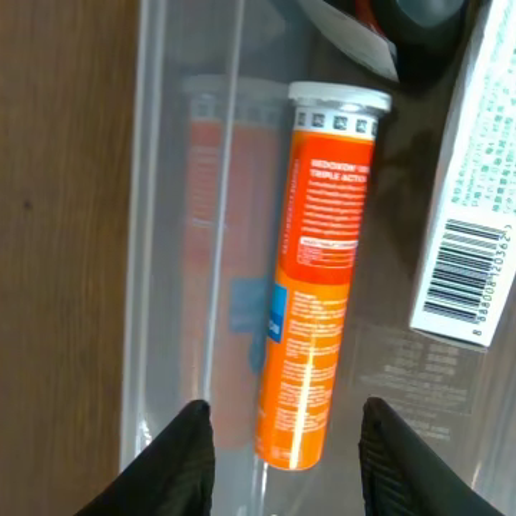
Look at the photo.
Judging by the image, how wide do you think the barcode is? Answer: 1.5 centimetres
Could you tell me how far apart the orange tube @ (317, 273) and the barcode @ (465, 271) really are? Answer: 5.0 centimetres
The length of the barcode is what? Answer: 2.5 centimetres
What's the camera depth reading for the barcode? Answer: 12.3 centimetres
